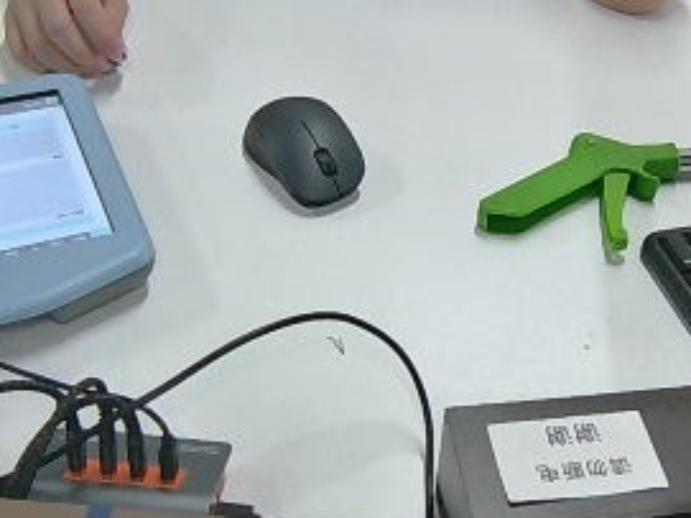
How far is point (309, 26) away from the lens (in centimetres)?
98.6

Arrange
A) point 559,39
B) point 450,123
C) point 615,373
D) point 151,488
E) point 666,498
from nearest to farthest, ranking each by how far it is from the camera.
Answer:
point 666,498
point 151,488
point 615,373
point 450,123
point 559,39

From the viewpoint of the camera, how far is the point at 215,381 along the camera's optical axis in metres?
0.69

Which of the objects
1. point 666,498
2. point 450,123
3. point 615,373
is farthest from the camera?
point 450,123

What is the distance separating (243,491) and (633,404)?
209 mm

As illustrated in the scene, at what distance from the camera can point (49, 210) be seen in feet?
2.46

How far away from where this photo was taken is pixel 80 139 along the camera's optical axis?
2.621ft

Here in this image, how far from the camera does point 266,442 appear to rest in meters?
0.65

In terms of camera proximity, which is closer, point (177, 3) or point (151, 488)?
point (151, 488)

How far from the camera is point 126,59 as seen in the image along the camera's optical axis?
936 millimetres

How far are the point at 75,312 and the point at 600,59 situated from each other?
484 millimetres

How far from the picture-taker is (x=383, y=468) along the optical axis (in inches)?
25.14

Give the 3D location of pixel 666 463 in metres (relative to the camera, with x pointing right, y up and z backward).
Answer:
(0.155, -0.099, -0.554)

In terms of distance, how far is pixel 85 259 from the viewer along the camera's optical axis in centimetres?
71.2

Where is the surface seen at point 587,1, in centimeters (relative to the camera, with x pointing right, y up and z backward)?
(21.4, 22.8, -103.3)

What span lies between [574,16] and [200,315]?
47.3cm

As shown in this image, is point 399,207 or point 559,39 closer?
point 399,207

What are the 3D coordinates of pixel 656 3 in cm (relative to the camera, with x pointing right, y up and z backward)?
(27.1, 22.3, -101.2)

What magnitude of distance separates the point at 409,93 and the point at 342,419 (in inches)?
13.24

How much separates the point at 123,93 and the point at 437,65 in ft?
0.80

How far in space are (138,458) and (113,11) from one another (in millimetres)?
434

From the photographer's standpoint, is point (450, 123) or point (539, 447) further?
point (450, 123)

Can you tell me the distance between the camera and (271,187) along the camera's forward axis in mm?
822
